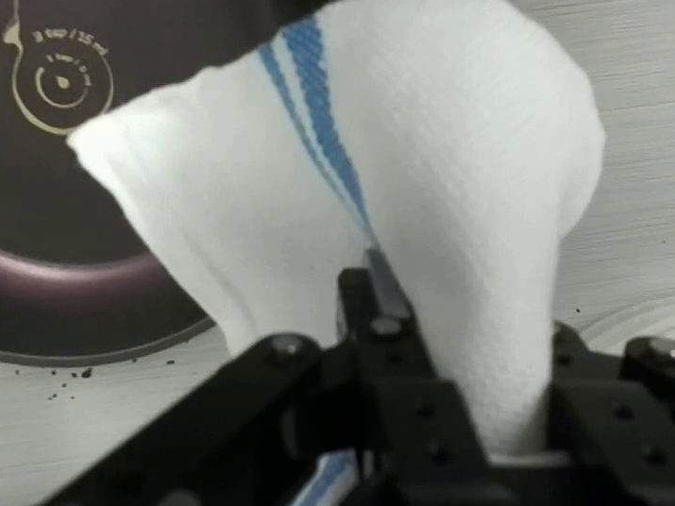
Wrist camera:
how far away is the towel @ column 435, row 116 from the spot at pixel column 495, row 245
Tell me briefly.
I'd say 2.6 cm.

Looking at this photo, is the spot at pixel column 634, row 204 farther from the camera than the towel @ column 435, row 116? (Y/N)
Y

Camera-wise, the spot at pixel column 495, row 245 or the spot at pixel column 173, row 0, which is closer? Tell me briefly.
The closer one is the spot at pixel column 495, row 245.

